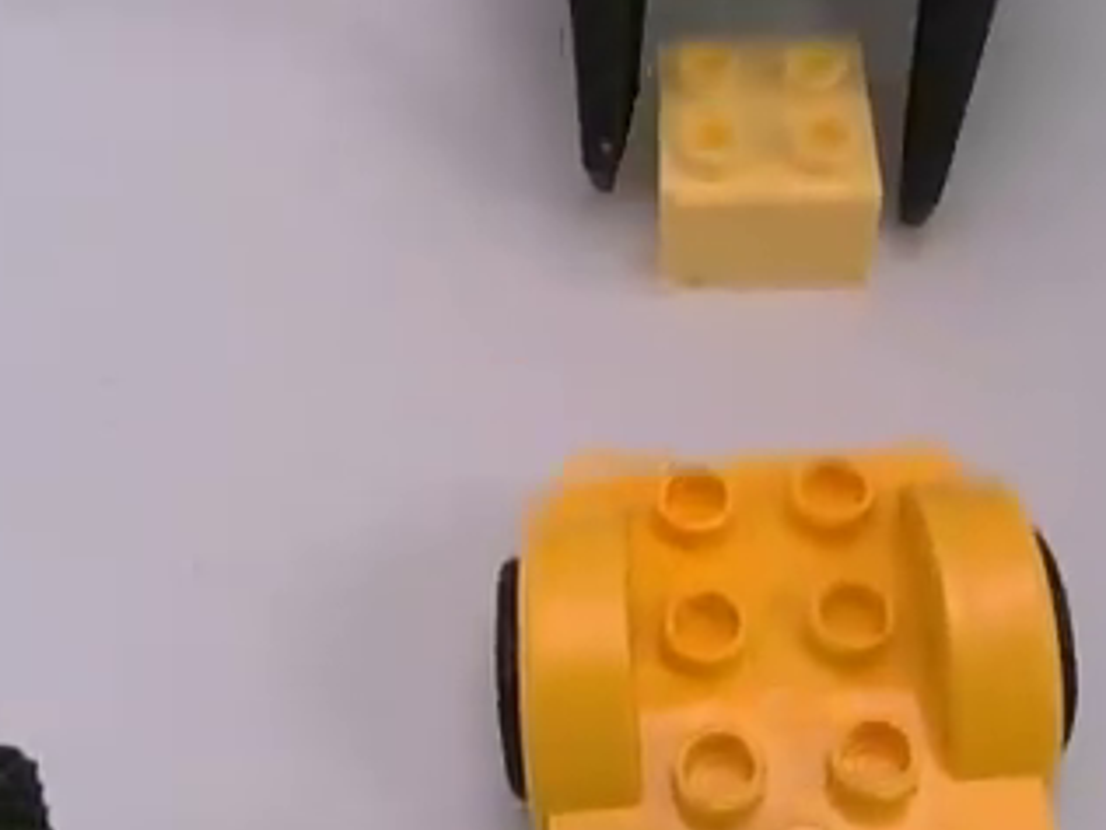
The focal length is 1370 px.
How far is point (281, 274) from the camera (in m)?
0.212
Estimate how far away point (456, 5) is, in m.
0.255
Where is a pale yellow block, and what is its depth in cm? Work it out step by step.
Position in the image: (771, 194)
Opposite edges: (659, 162), (876, 162)
Size in pixels = 876 - 659 = 217 px
Actual size ≈ 3.2 cm
Distance = focal length * actual size / size in pixels = 1370 * 3.2 / 217 = 20.2 cm
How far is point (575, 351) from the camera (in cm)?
20.2
